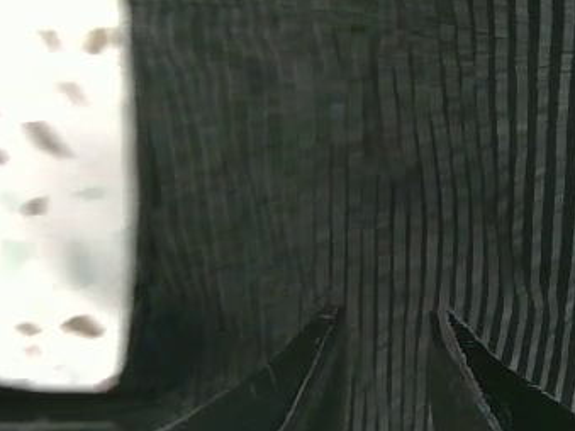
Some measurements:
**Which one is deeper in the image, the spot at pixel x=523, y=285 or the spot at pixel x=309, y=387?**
The spot at pixel x=523, y=285

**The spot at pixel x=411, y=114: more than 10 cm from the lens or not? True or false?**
True

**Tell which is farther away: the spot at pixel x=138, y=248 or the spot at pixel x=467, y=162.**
The spot at pixel x=138, y=248

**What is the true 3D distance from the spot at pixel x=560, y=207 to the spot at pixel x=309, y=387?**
10.7 cm

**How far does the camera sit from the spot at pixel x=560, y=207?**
17.2 cm

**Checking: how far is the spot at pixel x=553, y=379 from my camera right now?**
19.3 cm

